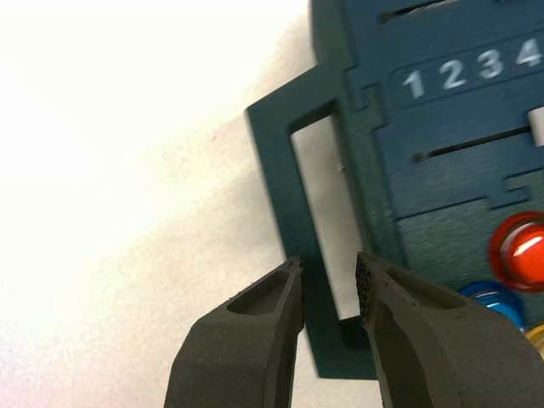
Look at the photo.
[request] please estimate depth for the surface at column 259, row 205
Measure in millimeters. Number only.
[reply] 240
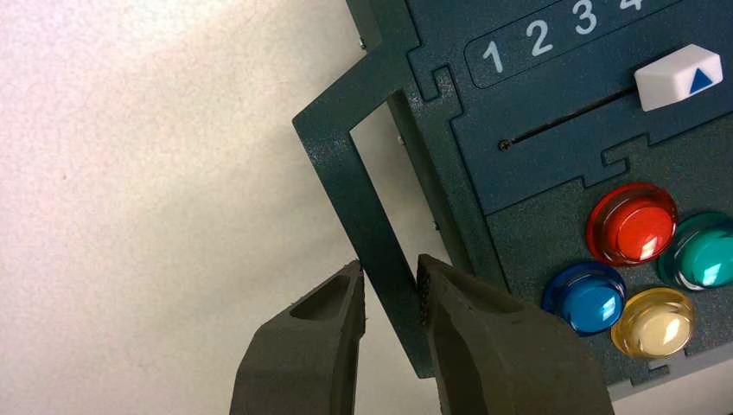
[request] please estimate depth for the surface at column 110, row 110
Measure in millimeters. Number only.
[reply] 193
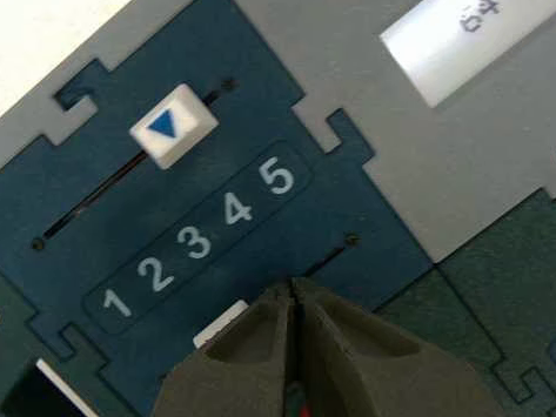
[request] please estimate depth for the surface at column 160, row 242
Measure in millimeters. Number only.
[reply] 146
